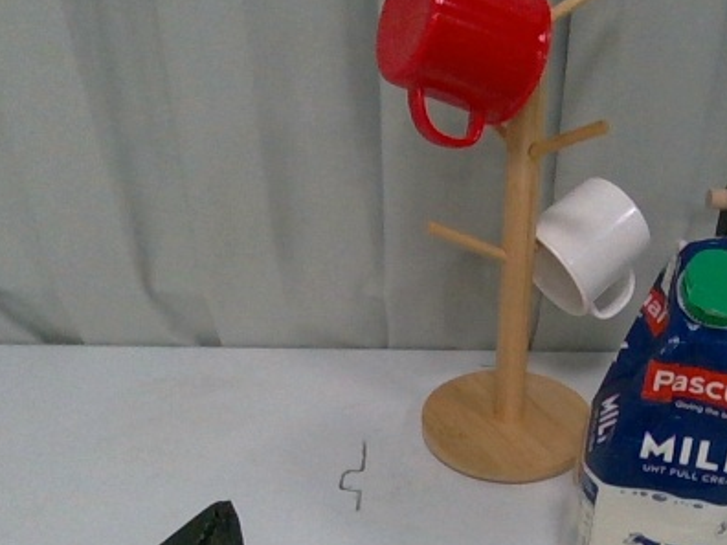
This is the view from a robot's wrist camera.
How would the gripper need to translate, in its own coordinates, for its tips to touch the red mug located at column 463, row 39? In inches, please. Just the number. Use signs: + is right and up and forward.
0, 1, 12
6.3 in forward along the gripper axis — would that still leave it short of the white mug located at column 592, row 246? Reply YES or NO.
YES
tcp to the wooden mug tree along the approach axis, how far
In inches, please. Just the number.
14
aim check on the white mug located at column 592, row 246, tolerance 2 in
Reply YES or NO.
NO
